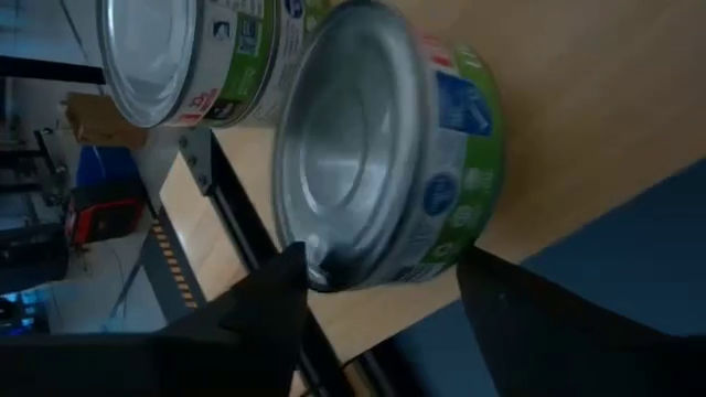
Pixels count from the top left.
- up/down move to align with the green-labelled tin located at column 387, row 143 (tool frame): Up: 39 mm
